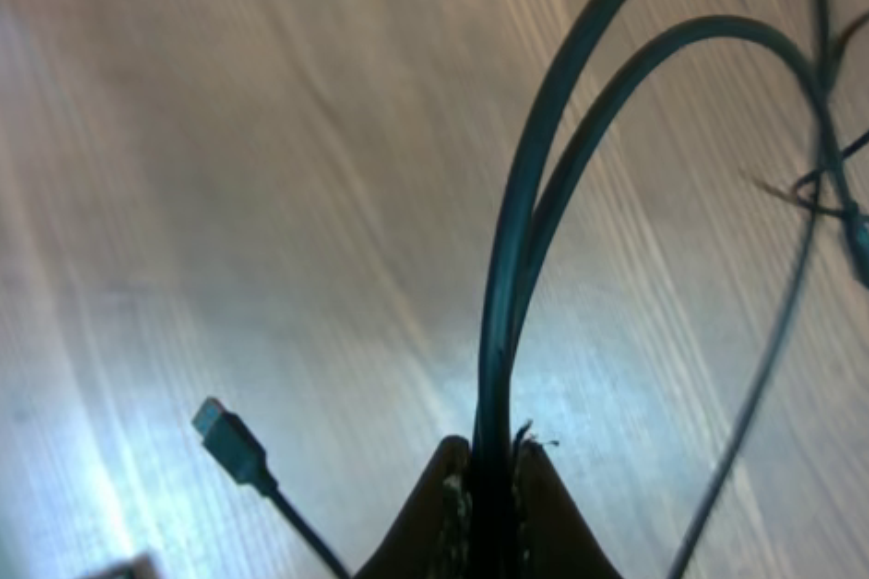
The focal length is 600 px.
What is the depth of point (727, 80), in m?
0.413
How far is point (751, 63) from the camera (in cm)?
41.6
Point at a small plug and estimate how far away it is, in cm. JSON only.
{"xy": [233, 445], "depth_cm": 36.5}
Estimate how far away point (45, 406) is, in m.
0.355
